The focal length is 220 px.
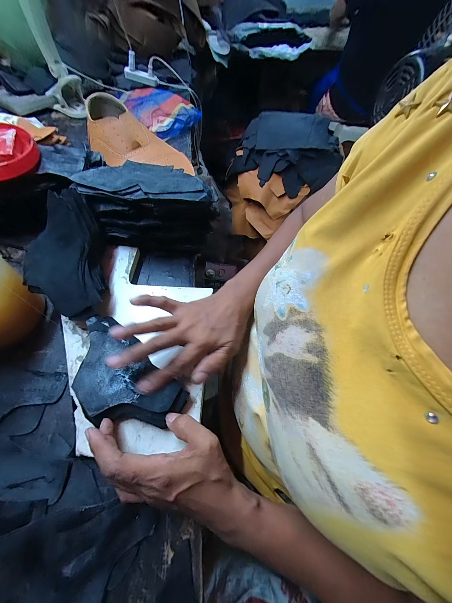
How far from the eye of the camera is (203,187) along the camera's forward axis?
32.5 centimetres

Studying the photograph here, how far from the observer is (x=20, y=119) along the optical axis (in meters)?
0.535

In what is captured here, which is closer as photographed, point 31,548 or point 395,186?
point 395,186

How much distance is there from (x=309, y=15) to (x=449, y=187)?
1664mm

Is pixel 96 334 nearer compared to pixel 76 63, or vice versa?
pixel 96 334

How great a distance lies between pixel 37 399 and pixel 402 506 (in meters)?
0.368

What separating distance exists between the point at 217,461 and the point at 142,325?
15.4 cm

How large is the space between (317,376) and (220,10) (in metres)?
1.429

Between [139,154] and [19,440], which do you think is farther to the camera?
[139,154]

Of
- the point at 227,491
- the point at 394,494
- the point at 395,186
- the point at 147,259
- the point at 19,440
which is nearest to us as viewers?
the point at 394,494

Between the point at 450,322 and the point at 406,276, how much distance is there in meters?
0.036

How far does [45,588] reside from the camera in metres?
0.199

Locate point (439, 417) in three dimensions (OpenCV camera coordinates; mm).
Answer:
(116, 63, 119)

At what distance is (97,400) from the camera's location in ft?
0.786

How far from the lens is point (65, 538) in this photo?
0.215 metres

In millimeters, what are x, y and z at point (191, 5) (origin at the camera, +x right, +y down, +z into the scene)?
(-121, -1037, 767)

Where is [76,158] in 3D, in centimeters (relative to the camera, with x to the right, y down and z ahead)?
(-24.6, -23.5, 36.0)

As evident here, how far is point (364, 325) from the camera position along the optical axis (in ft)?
0.499

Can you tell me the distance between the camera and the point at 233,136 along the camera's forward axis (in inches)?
55.85

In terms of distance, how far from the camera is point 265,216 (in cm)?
91.1

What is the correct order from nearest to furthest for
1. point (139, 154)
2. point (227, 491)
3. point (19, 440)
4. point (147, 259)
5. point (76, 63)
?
point (227, 491) < point (19, 440) < point (147, 259) < point (139, 154) < point (76, 63)

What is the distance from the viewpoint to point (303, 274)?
0.185m

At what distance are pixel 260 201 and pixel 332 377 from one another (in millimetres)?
867
